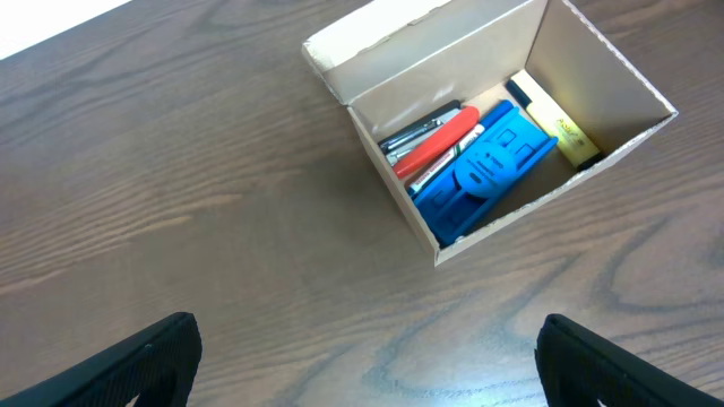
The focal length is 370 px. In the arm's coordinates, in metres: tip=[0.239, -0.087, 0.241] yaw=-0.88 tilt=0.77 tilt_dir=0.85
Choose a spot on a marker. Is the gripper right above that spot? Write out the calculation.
Marker: at (557, 123)
Spot straight below the gripper: (406, 323)
Error right in the image ≈ 0.148 m
Error up in the image ≈ 0.181 m
Image right, in the arm's axes = (cos(yaw), sin(yaw)) = (cos(-0.88), sin(-0.88)) = (0.637, -0.771)
Image up, in the arm's axes = (-sin(yaw), cos(yaw)) = (0.771, 0.637)
Move = error right * image right + error up * image up = 0.148 * (0.637, -0.771) + 0.181 * (0.771, 0.637) = (0.234, 0.001) m
Target = tip + move = (0.239, -0.087) + (0.234, 0.001) = (0.473, -0.086) m
Distance to move = sqrt(0.234^2 + 0.001^2) = 0.234 m
Lined up (within 0.02 m)? 0.234 >= 0.02, so no
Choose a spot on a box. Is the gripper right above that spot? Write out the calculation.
Box: at (398, 54)
Spot straight below the gripper: (406, 323)
Error right in the image ≈ -0.001 m
Error up in the image ≈ 0.290 m
Image right, in the arm's axes = (cos(yaw), sin(yaw)) = (cos(-0.88), sin(-0.88)) = (0.637, -0.771)
Image up, in the arm's axes = (-sin(yaw), cos(yaw)) = (0.771, 0.637)
Move = error right * image right + error up * image up = -0.001 * (0.637, -0.771) + 0.290 * (0.771, 0.637) = (0.223, 0.186) m
Target = tip + move = (0.239, -0.087) + (0.223, 0.186) = (0.462, 0.099) m
Distance to move = sqrt(0.223^2 + 0.186^2) = 0.290 m
Lined up (within 0.02 m)? 0.290 >= 0.02, so no
